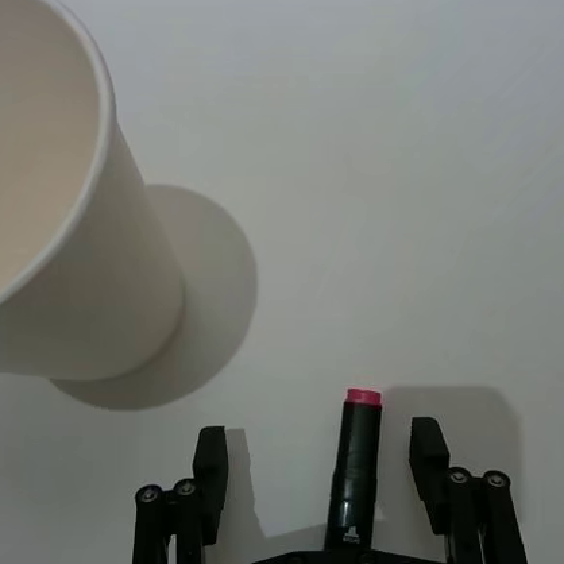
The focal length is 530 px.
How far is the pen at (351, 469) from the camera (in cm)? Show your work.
Real size: about 1.4 cm
Endpoints: (335, 468), (377, 473)
Size in pixels = sqrt((377 - 335)^2 + (473 - 468)^2) = 42 px
Depth = focal length * real size / size in pixels = 530 * 1.4 / 42 = 17.7 cm
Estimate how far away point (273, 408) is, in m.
0.21
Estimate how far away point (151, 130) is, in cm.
24.7
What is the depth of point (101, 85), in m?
0.11
